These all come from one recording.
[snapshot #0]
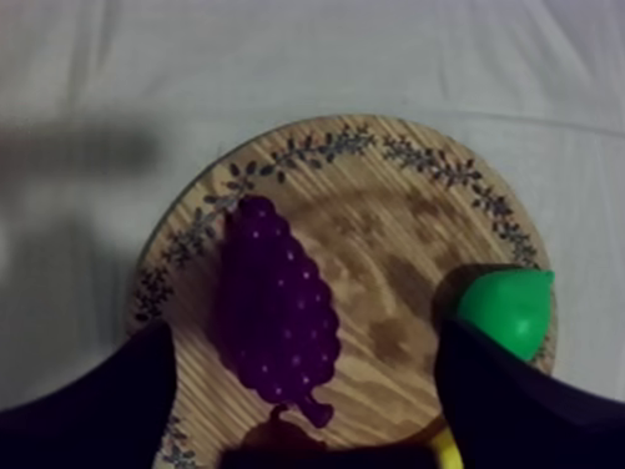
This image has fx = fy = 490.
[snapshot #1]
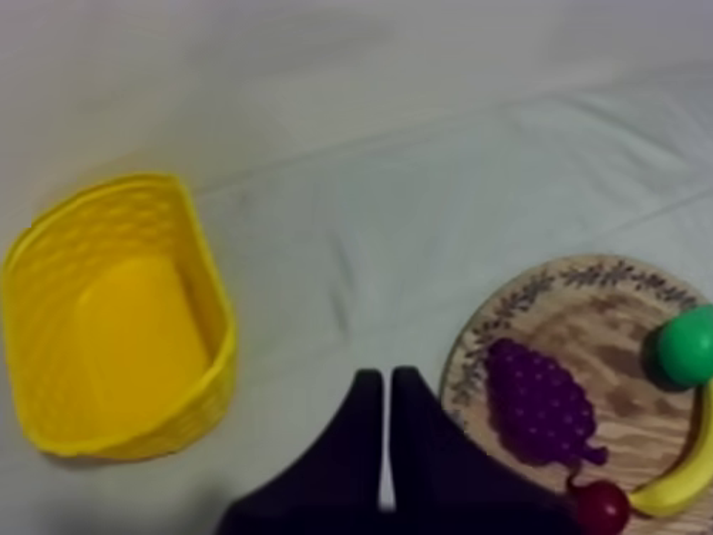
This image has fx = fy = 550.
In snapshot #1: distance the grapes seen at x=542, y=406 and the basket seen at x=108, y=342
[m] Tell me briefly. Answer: 0.402 m or so.
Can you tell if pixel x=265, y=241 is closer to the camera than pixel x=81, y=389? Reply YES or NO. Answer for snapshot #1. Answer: NO
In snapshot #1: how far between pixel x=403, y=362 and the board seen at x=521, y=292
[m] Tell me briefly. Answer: About 0.130 m apart.
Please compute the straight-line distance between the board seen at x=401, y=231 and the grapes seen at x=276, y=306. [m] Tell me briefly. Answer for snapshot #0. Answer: Roughly 0.117 m.
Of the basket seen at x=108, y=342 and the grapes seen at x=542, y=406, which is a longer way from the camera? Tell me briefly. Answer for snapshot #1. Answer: The basket is the farther one.
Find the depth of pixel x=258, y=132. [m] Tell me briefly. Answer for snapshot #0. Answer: I'd estimate 0.312 m.
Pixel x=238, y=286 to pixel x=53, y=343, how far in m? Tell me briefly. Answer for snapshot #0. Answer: Looks like 0.129 m.
